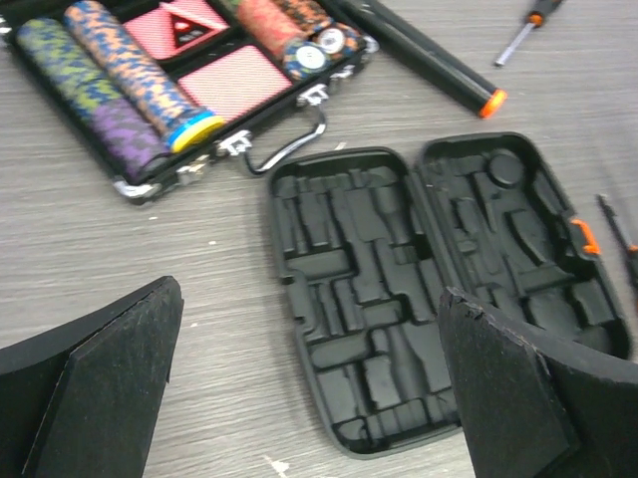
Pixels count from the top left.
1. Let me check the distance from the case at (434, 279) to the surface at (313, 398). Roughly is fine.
15 centimetres.
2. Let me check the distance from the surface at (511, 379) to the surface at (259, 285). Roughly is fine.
29 centimetres.
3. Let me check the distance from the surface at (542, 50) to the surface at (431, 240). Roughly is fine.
36 centimetres.
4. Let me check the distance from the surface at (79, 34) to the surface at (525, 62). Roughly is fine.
51 centimetres.
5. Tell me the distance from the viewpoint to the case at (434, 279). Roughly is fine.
38 centimetres.
